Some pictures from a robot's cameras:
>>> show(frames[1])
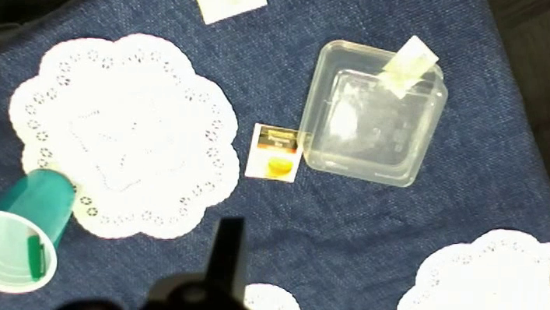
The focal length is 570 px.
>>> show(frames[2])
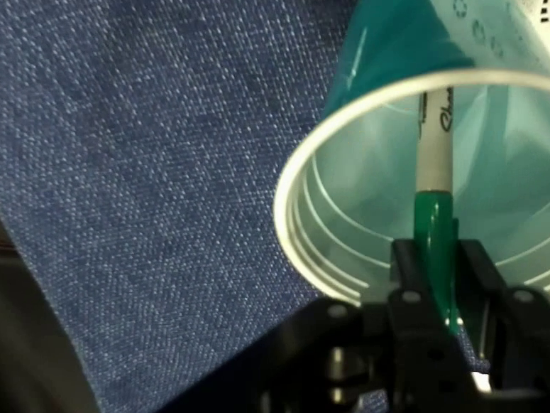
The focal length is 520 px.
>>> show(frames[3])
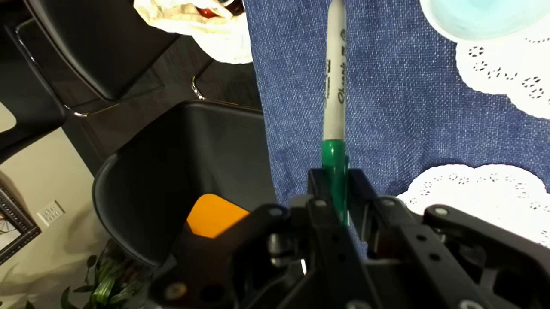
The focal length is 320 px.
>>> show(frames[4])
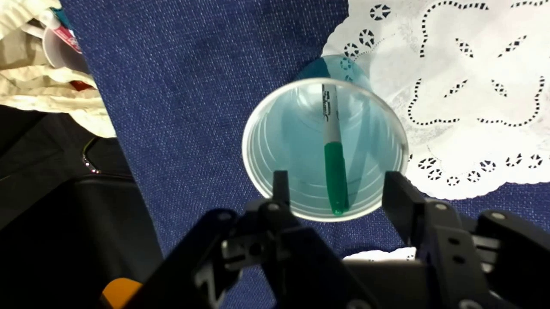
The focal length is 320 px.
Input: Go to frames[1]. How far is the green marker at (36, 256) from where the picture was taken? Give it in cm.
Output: 60.3
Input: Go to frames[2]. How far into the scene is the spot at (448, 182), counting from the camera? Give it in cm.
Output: 15.9
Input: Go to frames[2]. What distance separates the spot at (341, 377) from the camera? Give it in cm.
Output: 11.9
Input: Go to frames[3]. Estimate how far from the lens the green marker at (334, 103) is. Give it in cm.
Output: 16.8
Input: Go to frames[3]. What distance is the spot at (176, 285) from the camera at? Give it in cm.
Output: 8.4
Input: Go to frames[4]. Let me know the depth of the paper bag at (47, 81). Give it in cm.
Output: 50.2
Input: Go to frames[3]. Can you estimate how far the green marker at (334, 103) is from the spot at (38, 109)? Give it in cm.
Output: 136.3
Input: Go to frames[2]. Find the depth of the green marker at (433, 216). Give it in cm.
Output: 15.5
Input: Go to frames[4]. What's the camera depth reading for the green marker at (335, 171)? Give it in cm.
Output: 20.7
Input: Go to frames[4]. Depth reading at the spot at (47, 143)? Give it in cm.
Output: 135.6
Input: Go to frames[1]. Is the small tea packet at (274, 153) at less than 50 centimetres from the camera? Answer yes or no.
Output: No.
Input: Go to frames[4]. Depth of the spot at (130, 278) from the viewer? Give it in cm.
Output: 96.4
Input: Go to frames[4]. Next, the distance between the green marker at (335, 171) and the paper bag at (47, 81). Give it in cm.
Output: 51.6
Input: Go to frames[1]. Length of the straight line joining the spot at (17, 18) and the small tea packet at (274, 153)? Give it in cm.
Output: 99.7
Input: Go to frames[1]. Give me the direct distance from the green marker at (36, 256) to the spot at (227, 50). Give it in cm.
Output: 29.4
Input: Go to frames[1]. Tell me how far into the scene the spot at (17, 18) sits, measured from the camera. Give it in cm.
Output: 137.8
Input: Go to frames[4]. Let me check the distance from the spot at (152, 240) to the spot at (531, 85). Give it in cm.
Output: 85.8
